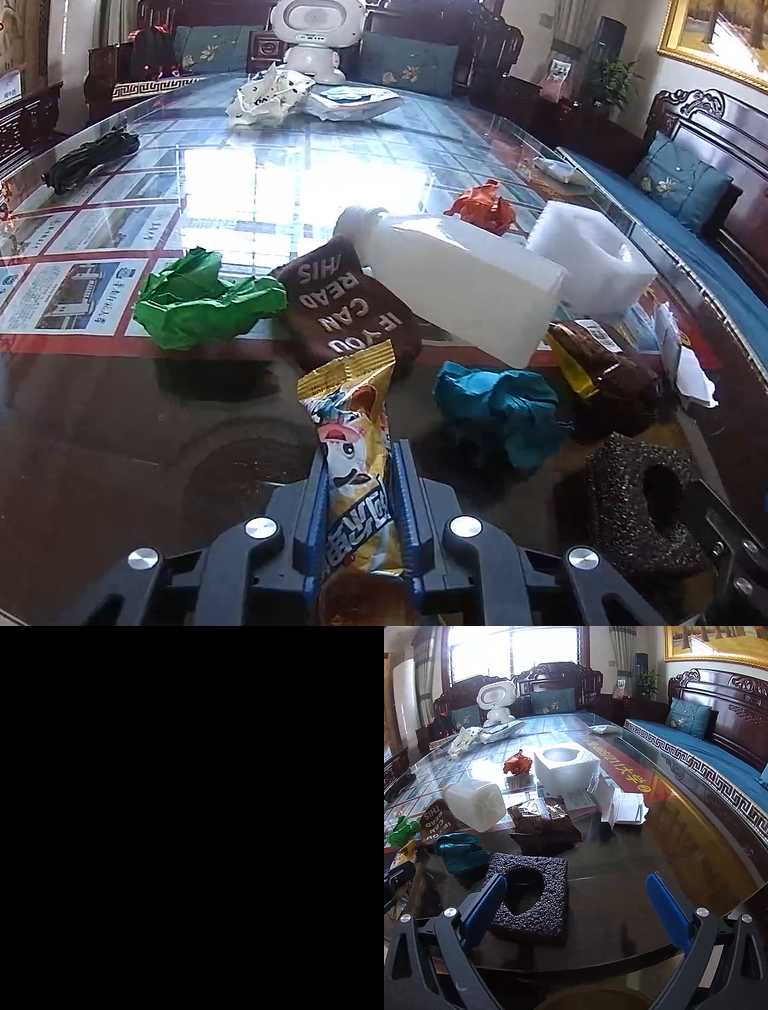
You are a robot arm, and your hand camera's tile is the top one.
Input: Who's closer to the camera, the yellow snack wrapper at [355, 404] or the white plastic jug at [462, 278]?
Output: The yellow snack wrapper
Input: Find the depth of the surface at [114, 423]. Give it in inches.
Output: ~5.2 inches
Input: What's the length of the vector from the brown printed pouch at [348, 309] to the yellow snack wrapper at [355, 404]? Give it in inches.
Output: ~3.5 inches
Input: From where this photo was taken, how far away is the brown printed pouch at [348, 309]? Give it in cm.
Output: ~20.2 centimetres
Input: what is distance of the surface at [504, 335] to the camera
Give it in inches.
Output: ~7.3 inches
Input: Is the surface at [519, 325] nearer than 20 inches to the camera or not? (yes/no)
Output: Yes
